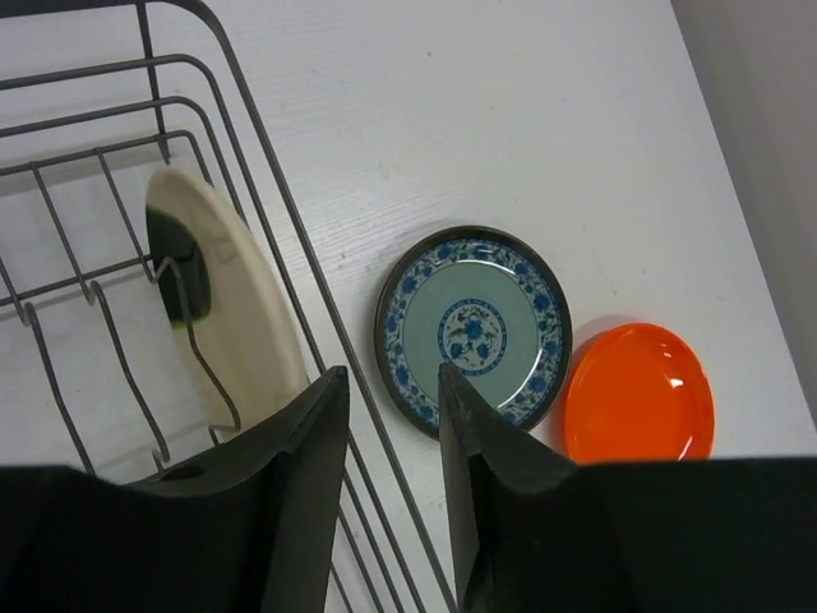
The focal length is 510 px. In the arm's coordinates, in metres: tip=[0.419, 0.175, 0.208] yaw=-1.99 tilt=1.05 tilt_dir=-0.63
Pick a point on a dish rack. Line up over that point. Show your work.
Dish rack: at (23, 303)
Spot straight below the gripper: (307, 379)
Gap right in the image ≈ -0.153 m
Gap up in the image ≈ 0.040 m
Image right, in the arm's axes = (cos(yaw), sin(yaw)) = (cos(-1.99), sin(-1.99)) = (-0.407, -0.913)
Image up, in the arm's axes = (-sin(yaw), cos(yaw)) = (0.913, -0.407)
Move = gap right · image right + gap up · image up = -0.153 · (-0.407, -0.913) + 0.040 · (0.913, -0.407) = (0.099, 0.123) m
New position = tip + move = (0.419, 0.175) + (0.099, 0.123) = (0.518, 0.298) m
Distance to move = √(0.099² + 0.123²) = 0.158 m
Lined up before the move (within 0.02 m)? 0.158 ≥ 0.02, so no
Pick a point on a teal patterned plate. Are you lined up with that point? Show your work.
Teal patterned plate: at (472, 300)
Spot straight below the gripper: (307, 379)
Gap right in the image ≈ 0.114 m
Gap up in the image ≈ 0.055 m
Image right, in the arm's axes = (cos(yaw), sin(yaw)) = (cos(-1.99), sin(-1.99)) = (-0.407, -0.913)
Image up, in the arm's axes = (-sin(yaw), cos(yaw)) = (0.913, -0.407)
Move = gap right · image right + gap up · image up = 0.114 · (-0.407, -0.913) + 0.055 · (0.913, -0.407) = (0.004, -0.126) m
New position = tip + move = (0.419, 0.175) + (0.004, -0.126) = (0.423, 0.049) m
Distance to move = √(0.004² + (-0.126)²) = 0.126 m
Lined up (within 0.02 m)? 0.126 ≥ 0.02, so no
